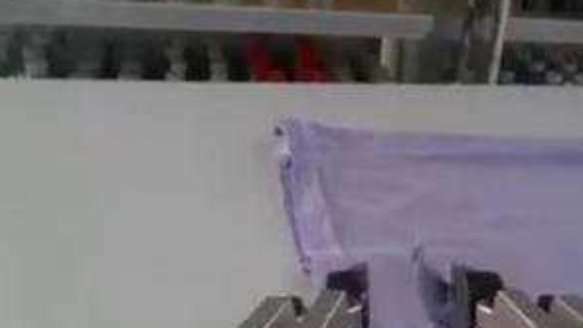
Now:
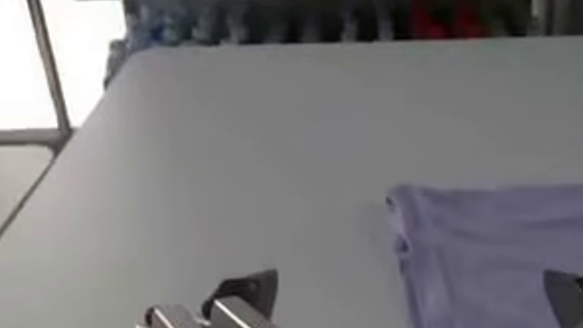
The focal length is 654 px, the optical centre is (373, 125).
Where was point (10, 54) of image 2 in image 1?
out of view
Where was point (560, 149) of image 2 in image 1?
[438, 233]
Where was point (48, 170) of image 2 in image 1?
out of view
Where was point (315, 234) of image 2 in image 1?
out of view
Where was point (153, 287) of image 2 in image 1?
out of view
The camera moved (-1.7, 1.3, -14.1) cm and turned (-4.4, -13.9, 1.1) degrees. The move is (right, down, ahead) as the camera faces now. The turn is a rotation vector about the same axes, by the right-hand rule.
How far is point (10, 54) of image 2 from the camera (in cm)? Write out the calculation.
Same point in image 1: out of view, so can't triangulate
Depth ≈ 182.8 cm
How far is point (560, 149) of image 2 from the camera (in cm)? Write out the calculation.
Same point in image 1: (438, 233)
Lens distortion: small
Corrected for the turn = (438, 233) rotated by (4.4, 13.9, -1.1) degrees = (606, 183)
Parallax in x = 606 - 560 = 46 px
Pixels from centre = 606 - 373 = 233 px
Depth = (focal length * move right - pixels from centre * move ahead) / parallax = (654 * (-1.7) - 233 * (-14.1)) / 46 = (-1111.8 - (-3285.3)) / 46 = 2173.5 / 46 = 47.2 cm
